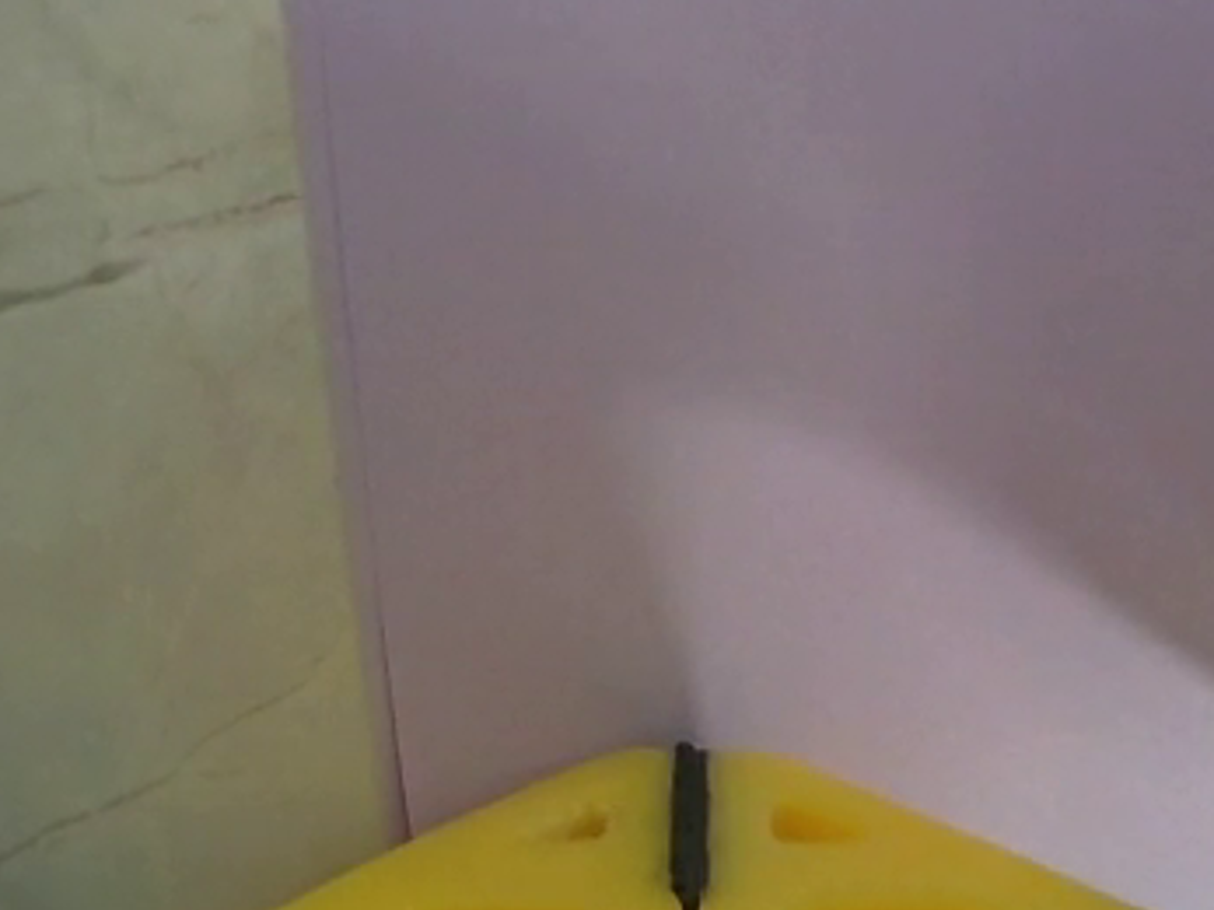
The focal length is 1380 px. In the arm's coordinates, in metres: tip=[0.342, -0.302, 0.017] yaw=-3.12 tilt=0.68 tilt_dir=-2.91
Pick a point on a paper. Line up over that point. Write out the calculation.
Paper: pixel (949, 96)
Going straight down, the gripper lands at: (670, 814)
Gap right in the image ~ 0.020 m
Gap up in the image ~ 0.048 m
Image right, in the arm's axes = (cos(yaw), sin(yaw)) = (cos(-3.12), sin(-3.12)) = (-1.000, -0.022)
Image up, in the arm's axes = (-sin(yaw), cos(yaw)) = (0.022, -1.000)
Move = gap right * image right + gap up * image up = 0.020 * (-1.000, -0.022) + 0.048 * (0.022, -1.000) = (-0.019, -0.048) m
Target = tip + move = (0.342, -0.302) + (-0.019, -0.048) = (0.323, -0.350) m
Distance to move = sqrt((-0.019)**2 + (-0.048)**2) = 0.052 m
Lined up before the move (within 0.02 m)? 0.052 >= 0.02, so no
